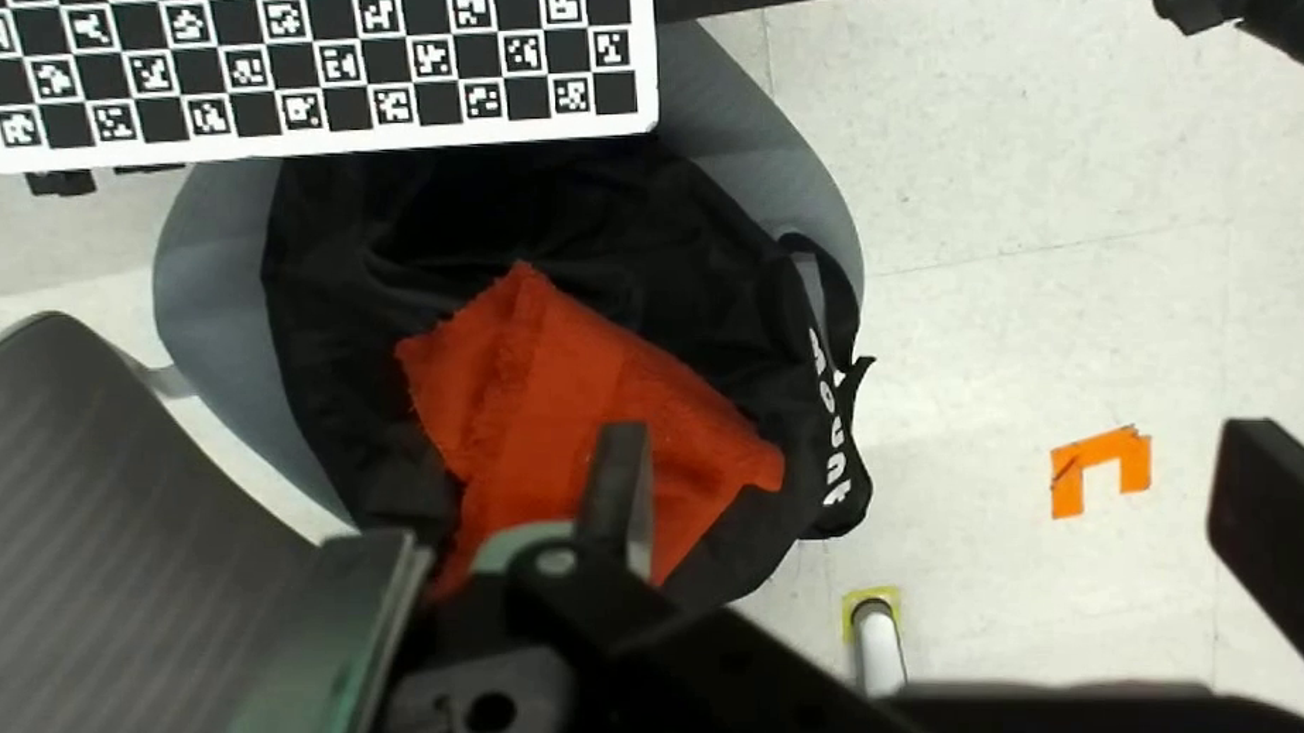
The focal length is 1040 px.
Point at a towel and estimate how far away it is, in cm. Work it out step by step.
Pixel: (541, 376)
Endpoints: (437, 447), (729, 402)
Size in pixels = √((729 - 437)² + (447 - 402)²) = 295 px
Actual size ≈ 18.2 cm
Depth = focal length · actual size / size in pixels = 1040 · 18.2 / 295 = 64.2 cm
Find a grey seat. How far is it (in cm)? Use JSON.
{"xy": [211, 293], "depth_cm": 76.5}
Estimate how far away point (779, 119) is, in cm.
79.8
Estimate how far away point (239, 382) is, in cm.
80.1
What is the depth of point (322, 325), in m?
0.671
